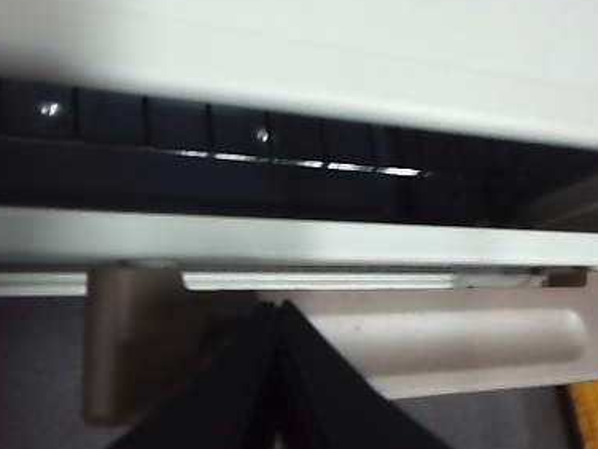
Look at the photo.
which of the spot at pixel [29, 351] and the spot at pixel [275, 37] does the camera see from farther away Farther: the spot at pixel [29, 351]
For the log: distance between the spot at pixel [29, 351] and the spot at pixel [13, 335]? approx 0.9 cm
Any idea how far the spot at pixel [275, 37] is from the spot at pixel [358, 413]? 6.9 cm or so.
